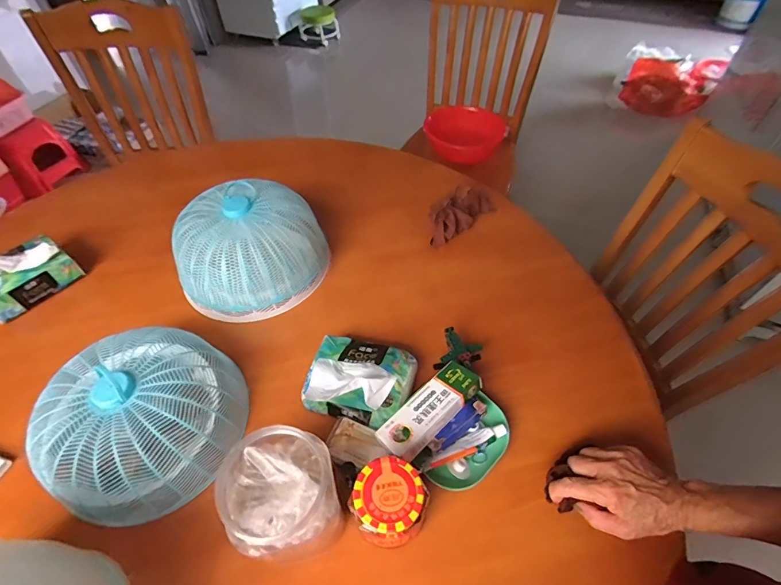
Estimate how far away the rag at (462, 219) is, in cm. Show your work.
Endpoints: (429, 243), (490, 199)
Real span ≈ 13.8 cm
Apparent span = √((490 − 429)² + (243 − 199)²) = 75 px
Focal length ≈ 410 px
Depth = focal length × real span / apparent span = 410 × 13.8 / 75 = 75.4 cm
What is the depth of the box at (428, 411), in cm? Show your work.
Endpoints: (389, 451), (471, 370)
Real span ≈ 14.2 cm
Apparent span = √((471 − 389)² + (451 − 370)²) = 115 px
Depth = focal length × real span / apparent span = 410 × 14.2 / 115 = 50.6 cm
